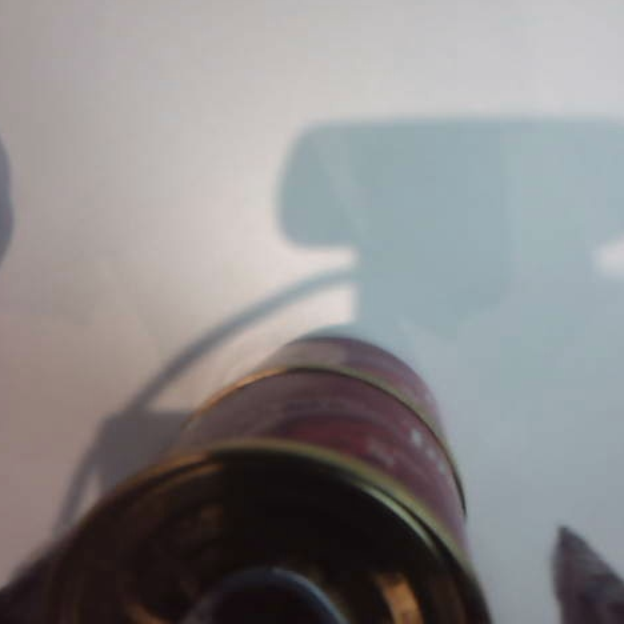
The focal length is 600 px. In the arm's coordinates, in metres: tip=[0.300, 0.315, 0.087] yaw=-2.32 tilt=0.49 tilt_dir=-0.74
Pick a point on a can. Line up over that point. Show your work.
Can: pixel (302, 500)
Spot straight below the gripper: (322, 538)
Gap right in the image: about 0.000 m
Gap up in the image: about 0.015 m
Image right, in the arm's axes = (cos(yaw), sin(yaw)) = (cos(-2.32), sin(-2.32)) = (-0.681, -0.732)
Image up, in the arm's axes = (-sin(yaw), cos(yaw)) = (0.732, -0.681)
Move = gap right * image right + gap up * image up = 0.000 * (-0.681, -0.732) + 0.015 * (0.732, -0.681) = (0.011, -0.010) m
Target = tip + move = (0.300, 0.315) + (0.011, -0.010) = (0.311, 0.305) m
Length of the move = sqrt(0.011^2 + (-0.010)^2) = 0.015 m
Lined up before moving (within 0.02 m)? 0.015 < 0.02, so yes
